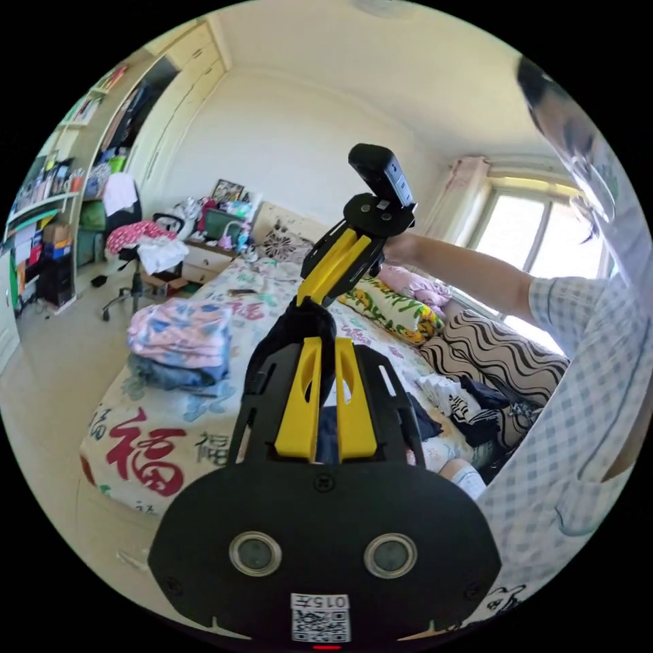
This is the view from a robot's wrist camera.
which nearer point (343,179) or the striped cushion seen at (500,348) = the striped cushion seen at (500,348)
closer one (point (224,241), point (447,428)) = point (447,428)
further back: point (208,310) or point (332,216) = point (332,216)
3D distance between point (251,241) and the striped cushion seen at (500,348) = 2.69 m
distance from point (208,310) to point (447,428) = 1.19 m
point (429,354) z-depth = 1.58 m
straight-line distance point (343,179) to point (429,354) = 2.48 m
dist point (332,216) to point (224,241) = 1.46 m
